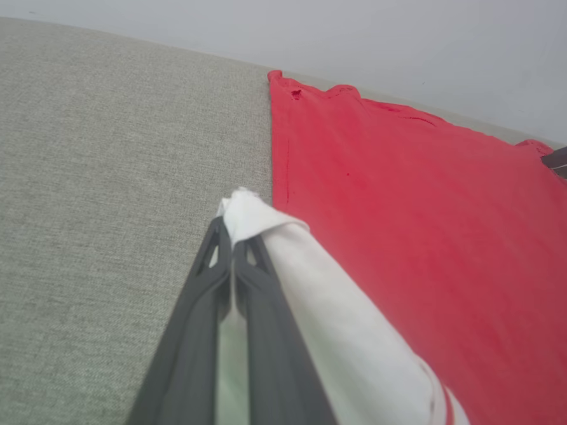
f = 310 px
**Question:** If you measured straight from the point at 229,161 to the pale wall at pixel 350,27 with a ruler, what would you get, in mm? No need to be exact. Use a full sentence.
**Answer:** The distance of the point at 229,161 from the pale wall at pixel 350,27 is about 407 mm.

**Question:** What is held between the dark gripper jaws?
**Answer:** A piece of fabric

**Question:** Tell me the distance from the viewpoint to the pale wall at pixel 350,27. (in mm) No need to be exact. Use a full sentence.
**Answer:** From the lens, the pale wall at pixel 350,27 is about 498 mm away.

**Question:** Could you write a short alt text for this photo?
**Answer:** A dark gripper pinches a white cloth in front of a grey textured panel with red fabric hanging over it.

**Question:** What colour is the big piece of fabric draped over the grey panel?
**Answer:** Red

